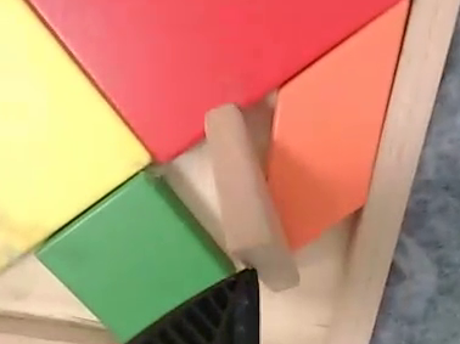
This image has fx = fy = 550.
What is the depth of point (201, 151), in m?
0.136
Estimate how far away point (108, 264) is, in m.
0.137
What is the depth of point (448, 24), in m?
0.121
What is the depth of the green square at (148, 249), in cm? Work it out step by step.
Physical size ~ 3.6 cm
Edge pixels: (81, 301), (192, 217)
Apparent size = sqrt((192 - 81)**2 + (301 - 217)**2) = 139 px
Distance from the camera = focal length * physical size / apparent size = 550 * 3.6 / 139 = 14.2 cm
